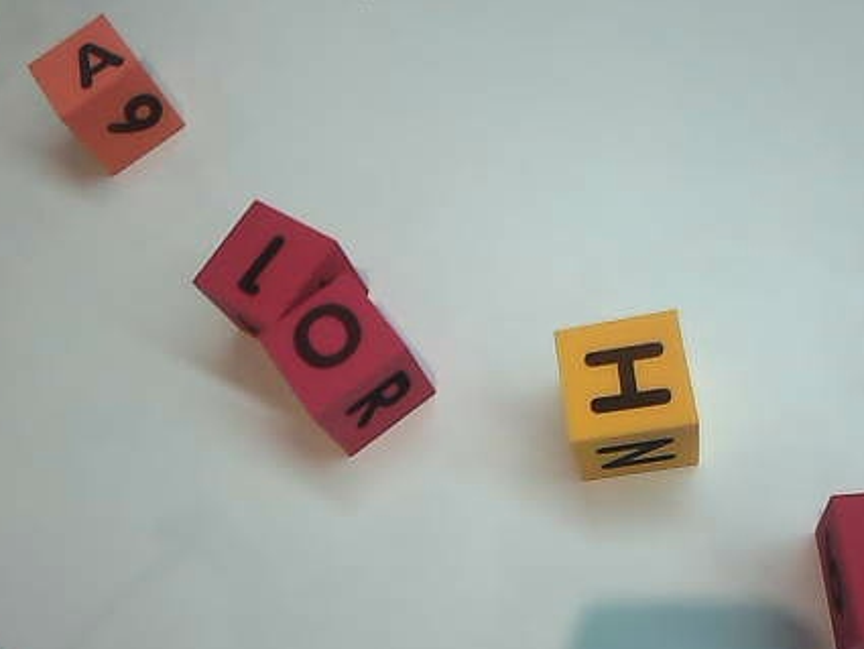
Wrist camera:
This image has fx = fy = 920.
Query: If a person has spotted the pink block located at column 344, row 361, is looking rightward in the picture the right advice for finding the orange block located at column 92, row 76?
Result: No.
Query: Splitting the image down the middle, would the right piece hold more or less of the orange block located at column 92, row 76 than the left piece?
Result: Less.
